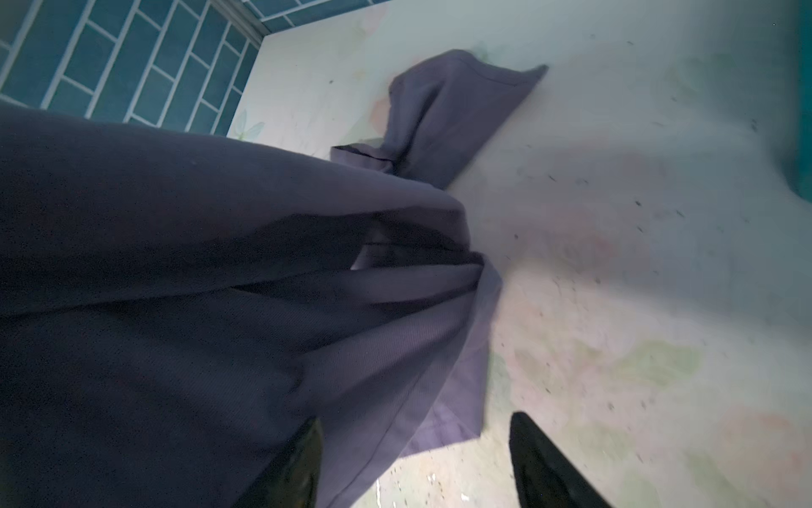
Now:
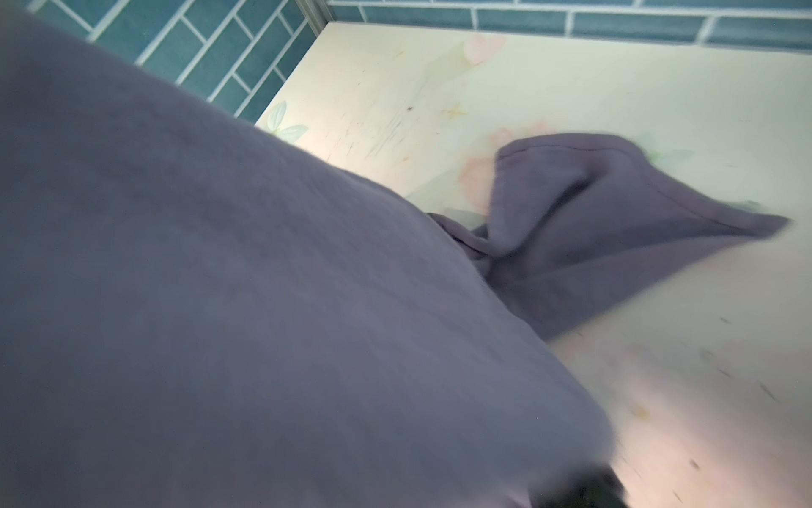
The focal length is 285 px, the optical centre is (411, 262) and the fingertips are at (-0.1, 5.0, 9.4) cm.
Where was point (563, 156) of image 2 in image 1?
[424, 76]
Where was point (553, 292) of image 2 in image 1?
[426, 167]
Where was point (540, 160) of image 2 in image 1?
[411, 85]
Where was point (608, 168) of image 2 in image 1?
[449, 73]
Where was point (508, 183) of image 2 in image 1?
[395, 109]
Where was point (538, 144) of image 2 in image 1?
[409, 74]
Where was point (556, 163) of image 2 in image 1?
[420, 83]
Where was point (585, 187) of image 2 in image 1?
[438, 92]
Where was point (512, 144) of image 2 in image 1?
[394, 81]
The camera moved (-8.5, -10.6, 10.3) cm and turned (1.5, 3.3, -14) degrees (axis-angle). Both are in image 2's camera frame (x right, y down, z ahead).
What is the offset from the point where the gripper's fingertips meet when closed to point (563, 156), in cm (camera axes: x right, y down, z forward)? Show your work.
In image 1: (424, 76)
Lens distortion: small
With the camera's turn undone = (424, 76) rotated by (-1.5, -3.3, 14) degrees = (450, 94)
Disparity in x = 450 - 563 = -113 px
Pixels from centre = 450 - 411 = 39 px
Depth = (focal length * move right - pixels from centre * move ahead) / disparity = (285 * (-8.5) - 39 * 10.3) / (-113) = (-2422.5 - 401.7) / (-113) = -2824.2 / (-113) = 25.0 cm
Right of the camera ~ 13.3 cm
Down from the camera ~ -8.7 cm
Offset = (right, down, depth) - fingertips = (13.3, -8.7, 25.0) - (-0.1, 5.0, 9.4) = (13.4, -13.7, 15.6) cm
If I closed now, would that point be between the fingertips? no
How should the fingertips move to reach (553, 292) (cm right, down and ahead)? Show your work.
In image 1: (426, 167)
Lens distortion: small
With the camera's turn undone = (426, 167) rotated by (-1.5, -3.3, 14) degrees = (431, 180)
Disparity in x = 431 - 553 = -122 px
Pixels from centre = 431 - 411 = 20 px
Depth = (focal length * move right - pixels from centre * move ahead) / disparity = (285 * (-8.5) - 20 * 10.3) / (-122) = (-2422.5 - 206) / (-122) = -2628.5 / (-122) = 21.5 cm
Right of the camera ~ 10.8 cm
Down from the camera ~ 2.1 cm
Offset = (right, down, depth) - fingertips = (10.8, 2.1, 21.5) - (-0.1, 5.0, 9.4) = (10.9, -2.9, 12.1) cm
If I closed now, would that point be between the fingertips? no
